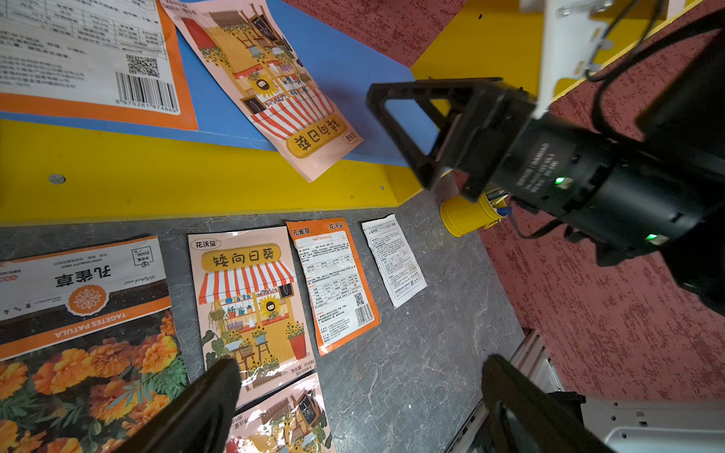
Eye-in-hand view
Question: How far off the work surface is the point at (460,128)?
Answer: 10.6 inches

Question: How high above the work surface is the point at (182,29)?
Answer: 5.8 inches

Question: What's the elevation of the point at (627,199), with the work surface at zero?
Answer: 12.2 inches

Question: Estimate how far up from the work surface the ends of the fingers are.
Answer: 9.0 inches

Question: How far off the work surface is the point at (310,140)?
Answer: 5.8 inches

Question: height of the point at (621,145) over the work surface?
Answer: 12.6 inches

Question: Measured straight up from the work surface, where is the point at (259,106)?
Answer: 5.7 inches

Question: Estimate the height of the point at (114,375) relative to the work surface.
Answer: 0.0 inches

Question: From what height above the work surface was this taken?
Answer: 12.5 inches

